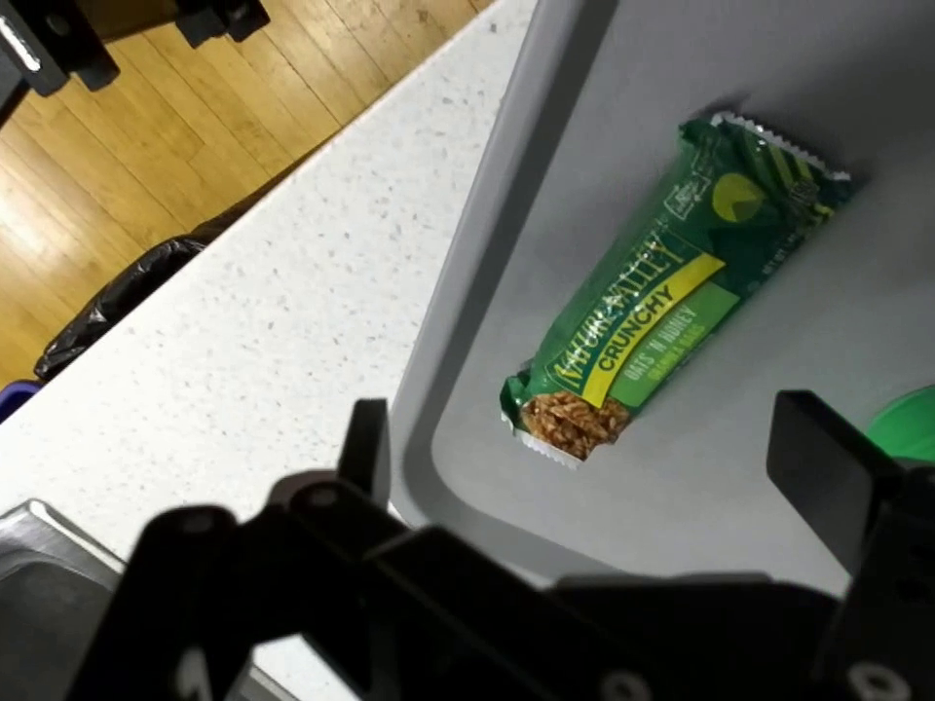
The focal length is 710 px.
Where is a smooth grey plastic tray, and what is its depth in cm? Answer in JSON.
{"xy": [914, 86], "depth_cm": 19.5}
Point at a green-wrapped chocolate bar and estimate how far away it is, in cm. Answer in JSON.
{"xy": [745, 196], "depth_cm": 20.3}
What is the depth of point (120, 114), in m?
1.385
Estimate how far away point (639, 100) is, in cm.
21.4
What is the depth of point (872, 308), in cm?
23.2
